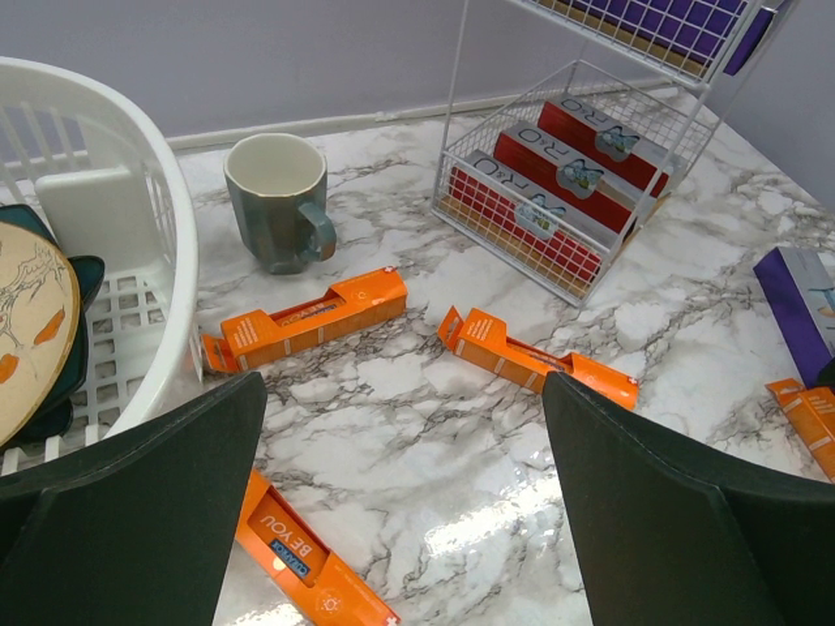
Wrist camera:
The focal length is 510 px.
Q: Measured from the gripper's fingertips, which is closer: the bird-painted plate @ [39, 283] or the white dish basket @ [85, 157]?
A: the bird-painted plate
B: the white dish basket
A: A: the bird-painted plate
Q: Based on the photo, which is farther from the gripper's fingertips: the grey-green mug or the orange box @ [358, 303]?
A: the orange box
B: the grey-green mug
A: B: the grey-green mug
